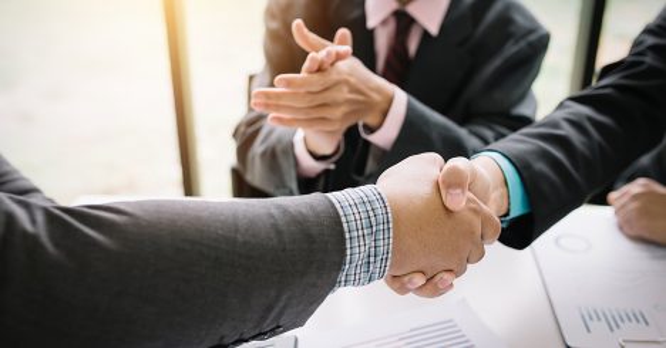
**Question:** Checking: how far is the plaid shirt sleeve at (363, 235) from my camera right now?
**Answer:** From the lens, the plaid shirt sleeve at (363, 235) is about 69.1 cm away.

